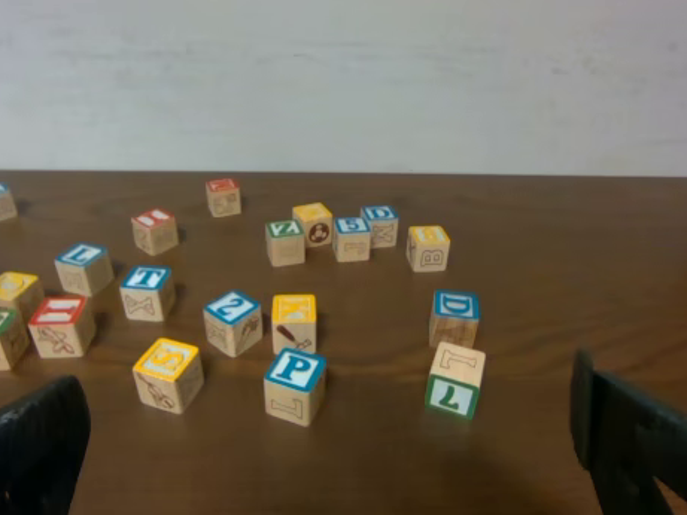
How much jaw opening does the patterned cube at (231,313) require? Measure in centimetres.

4.3 cm.

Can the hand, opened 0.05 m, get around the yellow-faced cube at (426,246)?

Yes.

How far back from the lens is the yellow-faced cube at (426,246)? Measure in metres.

0.425 m.

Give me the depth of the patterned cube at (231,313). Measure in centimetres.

33.4 cm.

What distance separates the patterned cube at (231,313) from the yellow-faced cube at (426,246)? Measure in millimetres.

184 mm.

